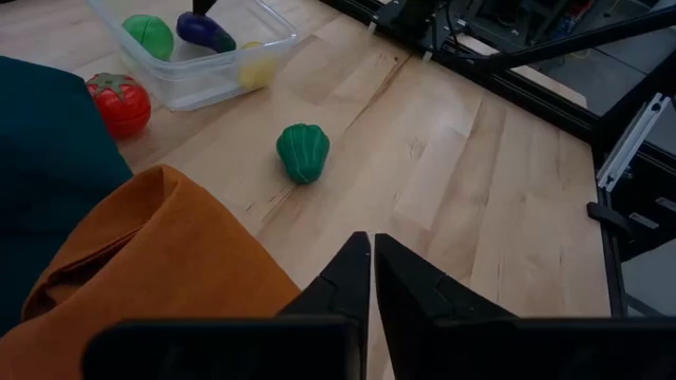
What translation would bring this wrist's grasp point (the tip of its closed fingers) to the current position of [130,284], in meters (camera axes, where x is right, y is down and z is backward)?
(-0.111, 0.025, -0.053)

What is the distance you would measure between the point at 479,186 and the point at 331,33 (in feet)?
1.091

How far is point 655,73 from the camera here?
18.67 inches

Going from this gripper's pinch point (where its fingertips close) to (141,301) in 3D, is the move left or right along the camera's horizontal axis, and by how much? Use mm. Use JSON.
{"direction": "left", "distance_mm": 107}

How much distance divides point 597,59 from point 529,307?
4211 mm

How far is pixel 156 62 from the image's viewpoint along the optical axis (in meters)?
0.283

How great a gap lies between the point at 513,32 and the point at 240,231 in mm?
3050

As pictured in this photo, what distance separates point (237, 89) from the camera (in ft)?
1.225

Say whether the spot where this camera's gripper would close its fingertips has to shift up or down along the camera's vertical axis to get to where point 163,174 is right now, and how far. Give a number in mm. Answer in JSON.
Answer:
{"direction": "up", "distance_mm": 30}

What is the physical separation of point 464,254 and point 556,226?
0.152 metres

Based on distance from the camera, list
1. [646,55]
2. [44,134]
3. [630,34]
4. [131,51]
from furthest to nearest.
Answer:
[646,55], [630,34], [131,51], [44,134]

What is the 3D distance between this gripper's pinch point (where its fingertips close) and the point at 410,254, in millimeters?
24

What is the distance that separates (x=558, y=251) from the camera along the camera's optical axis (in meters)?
0.375

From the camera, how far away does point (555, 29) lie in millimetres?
3023

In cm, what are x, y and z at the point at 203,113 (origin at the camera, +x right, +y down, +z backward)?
(-14.1, -8.2, -35.0)

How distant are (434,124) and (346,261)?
1.359 ft

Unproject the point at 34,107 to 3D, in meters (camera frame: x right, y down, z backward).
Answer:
(-0.193, -0.054, -0.213)

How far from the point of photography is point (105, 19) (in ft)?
0.963

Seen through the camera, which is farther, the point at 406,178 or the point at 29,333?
the point at 406,178

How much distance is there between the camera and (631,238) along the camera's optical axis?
0.420 meters

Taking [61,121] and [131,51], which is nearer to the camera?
[61,121]

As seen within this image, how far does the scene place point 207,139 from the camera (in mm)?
330

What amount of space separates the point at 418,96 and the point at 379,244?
43.8 centimetres

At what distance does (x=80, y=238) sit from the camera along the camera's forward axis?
0.209 m

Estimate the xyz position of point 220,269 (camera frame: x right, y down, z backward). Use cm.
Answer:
(-6.7, 4.3, -19.1)

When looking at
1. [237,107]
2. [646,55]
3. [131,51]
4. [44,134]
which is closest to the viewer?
[44,134]

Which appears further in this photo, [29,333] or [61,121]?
[61,121]
